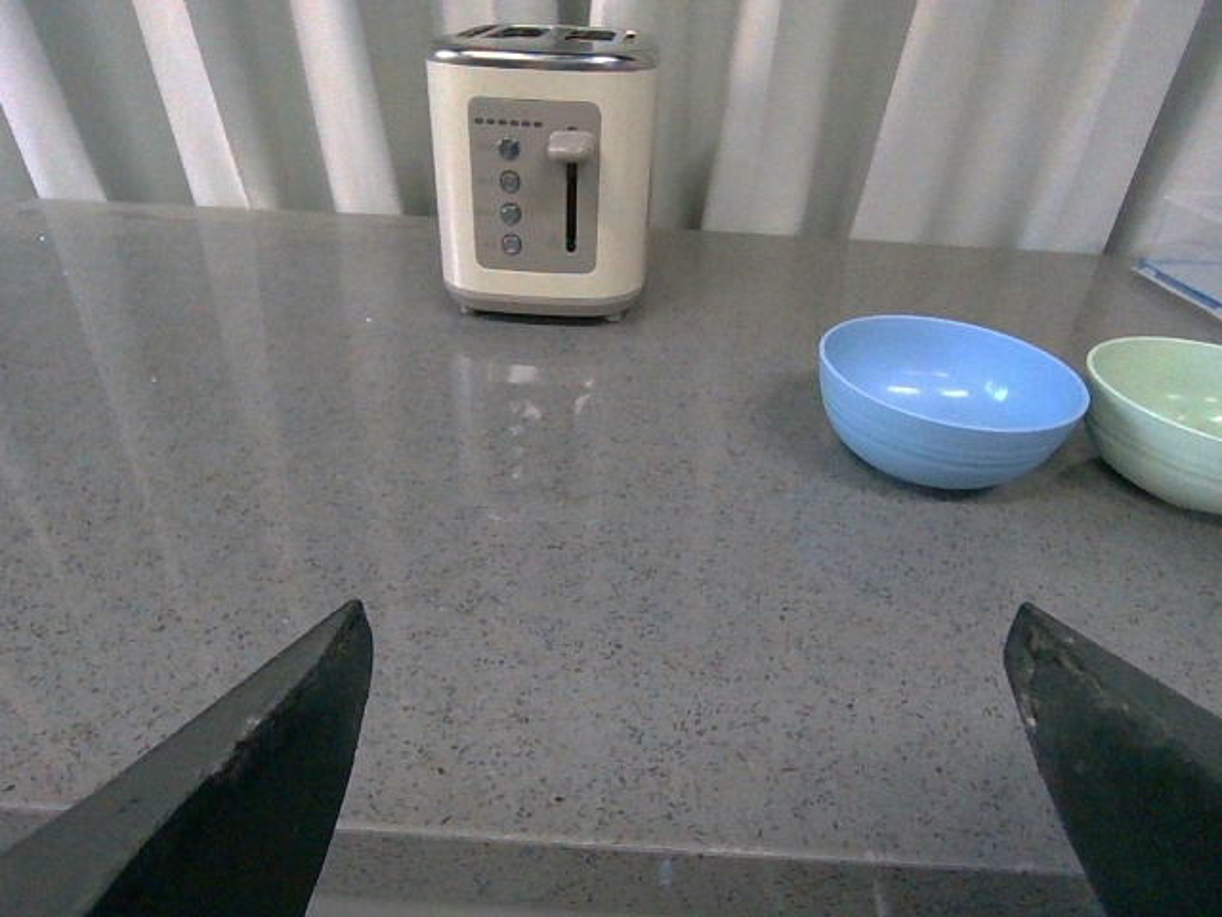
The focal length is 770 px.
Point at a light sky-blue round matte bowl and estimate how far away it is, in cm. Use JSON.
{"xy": [957, 405], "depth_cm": 43.9}
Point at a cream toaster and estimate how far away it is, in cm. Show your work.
Location: (541, 109)
Endpoints: (437, 164), (648, 175)
Apparent size = √((648 - 437)² + (175 - 164)²) = 211 px
Real size ≈ 13.9 cm
Distance = focal length × real size / apparent size = 770 × 13.9 / 211 = 50.7 cm
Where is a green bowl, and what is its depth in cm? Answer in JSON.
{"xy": [1156, 386], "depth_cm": 44.1}
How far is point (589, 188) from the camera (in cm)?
49.1
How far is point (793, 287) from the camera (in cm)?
65.9
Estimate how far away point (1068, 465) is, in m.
0.419
